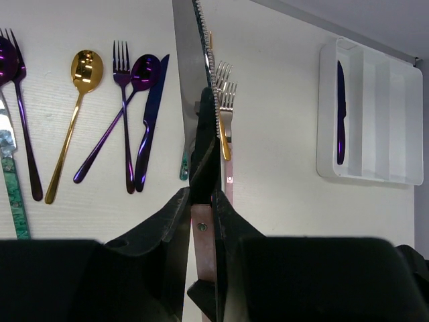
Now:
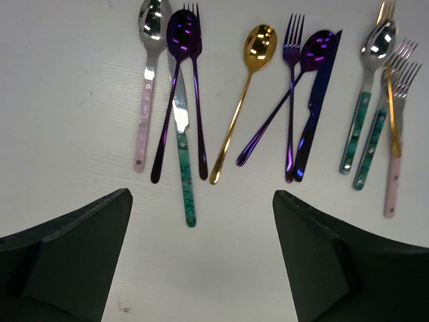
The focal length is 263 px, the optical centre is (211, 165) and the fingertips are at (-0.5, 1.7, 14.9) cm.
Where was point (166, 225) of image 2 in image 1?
out of view
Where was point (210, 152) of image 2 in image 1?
[44, 173]
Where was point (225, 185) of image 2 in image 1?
[63, 204]
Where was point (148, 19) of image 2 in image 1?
out of view
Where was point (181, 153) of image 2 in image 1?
[7, 177]
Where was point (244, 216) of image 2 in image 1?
[87, 232]
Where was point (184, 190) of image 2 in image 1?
[14, 214]
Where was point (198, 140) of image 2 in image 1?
[28, 162]
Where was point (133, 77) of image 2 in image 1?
out of view
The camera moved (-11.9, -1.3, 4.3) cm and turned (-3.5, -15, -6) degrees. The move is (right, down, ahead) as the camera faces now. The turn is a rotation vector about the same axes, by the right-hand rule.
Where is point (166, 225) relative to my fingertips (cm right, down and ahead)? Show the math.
Match in image 1: out of view, so can't triangulate
Depth by eye: about 32.7 cm
Right of the camera = (x - centre x) * depth / focal length = (166 - 211) * 32.7 / 263 = -5.6 cm
Down from the camera = (y - centre y) * depth / focal length = (225 - 165) * 32.7 / 263 = 7.5 cm
From the fingertips = (right, down, depth) - fingertips = (-5.6, 7.5, 32.7) - (-0.5, 1.7, 14.9) = (-5.1, 5.8, 17.8) cm
Would the fingertips close on that exact spot? no
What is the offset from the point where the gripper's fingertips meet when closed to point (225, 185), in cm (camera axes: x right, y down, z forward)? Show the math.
Match in image 1: (63, 204)
Lens distortion: small
With the camera's turn undone = (63, 204) rotated by (3.5, 15, 6) degrees = (142, 174)
Parallax in x = 142 - 225 = -83 px
Pixels from centre = 142 - 211 = -69 px
Depth = (focal length * move right - pixels from centre * move ahead) / parallax = (263 * (-11.9) - (-69) * 4.3) / (-83) = (-3129.7 - (-296.7)) / (-83) = -2833 / (-83) = 34.1 cm
Right of the camera = (x - centre x) * depth / focal length = (225 - 211) * 34.1 / 263 = 1.8 cm
Down from the camera = (y - centre y) * depth / focal length = (185 - 165) * 34.1 / 263 = 2.6 cm
From the fingertips = (right, down, depth) - fingertips = (1.8, 2.6, 34.1) - (-0.5, 1.7, 14.9) = (2.3, 0.9, 19.2) cm
Would the fingertips close on that exact spot? no
